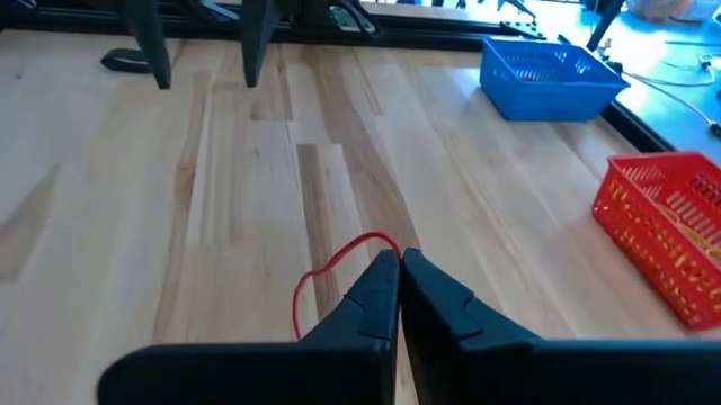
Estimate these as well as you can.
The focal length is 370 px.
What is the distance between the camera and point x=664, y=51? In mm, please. 3232
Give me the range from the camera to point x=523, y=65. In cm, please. 50.0
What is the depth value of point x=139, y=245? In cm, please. 25.5
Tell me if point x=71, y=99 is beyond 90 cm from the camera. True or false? false
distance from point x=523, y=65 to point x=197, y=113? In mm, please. 418
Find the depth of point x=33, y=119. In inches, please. 12.8
